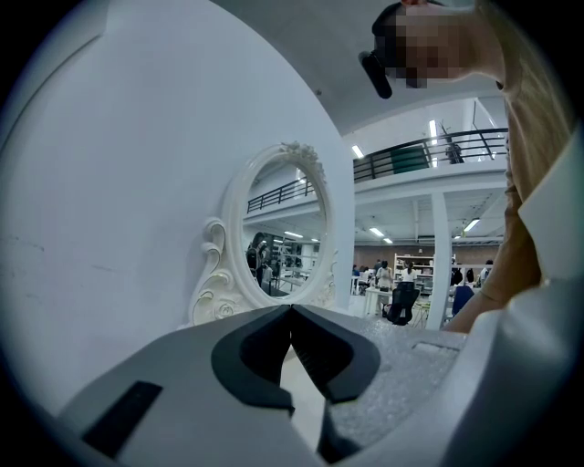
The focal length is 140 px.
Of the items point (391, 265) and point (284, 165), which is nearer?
point (284, 165)

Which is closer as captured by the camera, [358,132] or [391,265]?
[358,132]

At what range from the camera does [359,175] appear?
288.1 cm

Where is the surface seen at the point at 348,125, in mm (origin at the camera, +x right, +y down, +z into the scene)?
(1613, -3103, 3189)

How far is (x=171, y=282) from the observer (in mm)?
273

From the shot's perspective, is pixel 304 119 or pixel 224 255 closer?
pixel 224 255

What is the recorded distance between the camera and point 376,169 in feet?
8.505

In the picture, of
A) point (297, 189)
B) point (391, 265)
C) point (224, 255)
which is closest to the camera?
point (224, 255)

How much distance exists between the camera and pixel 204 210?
345 millimetres

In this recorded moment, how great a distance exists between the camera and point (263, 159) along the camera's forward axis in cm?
41.7

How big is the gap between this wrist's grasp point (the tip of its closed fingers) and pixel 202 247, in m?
0.337

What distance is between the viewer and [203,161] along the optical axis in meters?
0.340

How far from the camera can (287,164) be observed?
53.1 centimetres

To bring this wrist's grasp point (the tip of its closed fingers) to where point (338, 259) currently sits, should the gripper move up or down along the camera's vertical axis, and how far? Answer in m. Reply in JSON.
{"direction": "down", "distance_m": 0.098}

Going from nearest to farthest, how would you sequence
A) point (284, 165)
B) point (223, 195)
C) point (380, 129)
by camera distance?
point (223, 195), point (284, 165), point (380, 129)

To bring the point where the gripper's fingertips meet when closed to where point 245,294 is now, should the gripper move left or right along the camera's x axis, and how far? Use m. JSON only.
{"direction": "left", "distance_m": 0.138}

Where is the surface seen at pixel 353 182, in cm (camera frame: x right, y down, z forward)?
(52.1, -42.8, 106.6)

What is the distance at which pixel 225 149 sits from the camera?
0.381 metres

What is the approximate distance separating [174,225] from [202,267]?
0.132m

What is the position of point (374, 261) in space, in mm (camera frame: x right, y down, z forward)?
(3343, 1121, 5028)

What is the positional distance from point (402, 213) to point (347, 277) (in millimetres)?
2924

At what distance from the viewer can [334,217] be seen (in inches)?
27.55

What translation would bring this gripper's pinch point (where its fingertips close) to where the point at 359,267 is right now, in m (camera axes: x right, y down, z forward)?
(2.794, 1.369, 5.212)

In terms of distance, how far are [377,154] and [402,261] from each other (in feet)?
13.437

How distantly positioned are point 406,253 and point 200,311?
20.424 feet

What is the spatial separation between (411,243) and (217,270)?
6206 millimetres

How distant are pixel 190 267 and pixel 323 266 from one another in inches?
21.48
